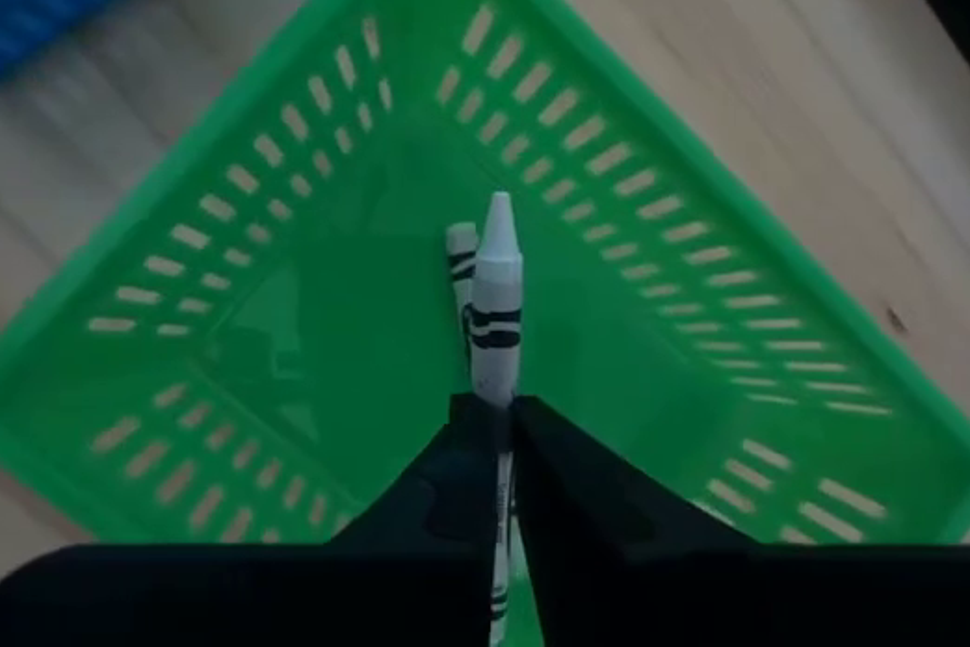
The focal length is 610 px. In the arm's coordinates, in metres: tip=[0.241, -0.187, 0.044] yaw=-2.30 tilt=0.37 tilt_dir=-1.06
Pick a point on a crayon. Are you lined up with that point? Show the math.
Crayon: pixel (495, 294)
Where the gripper would land: (469, 387)
Gap right in the image ≈ -0.004 m
Gap up in the image ≈ 0.021 m
Image right, in the arm's axes = (cos(yaw), sin(yaw)) = (cos(-2.30), sin(-2.30)) = (-0.666, -0.746)
Image up, in the arm's axes = (-sin(yaw), cos(yaw)) = (0.746, -0.666)
Move = gap right × image right + gap up × image up = -0.004 × (-0.666, -0.746) + 0.021 × (0.746, -0.666) = (0.018, -0.011) m
New position = tip + move = (0.241, -0.187) + (0.018, -0.011) = (0.259, -0.198) m
Length of the move = √(0.018² + (-0.011)²) = 0.021 m
Lined up (within 0.02 m)? 0.021 ≥ 0.02, so no
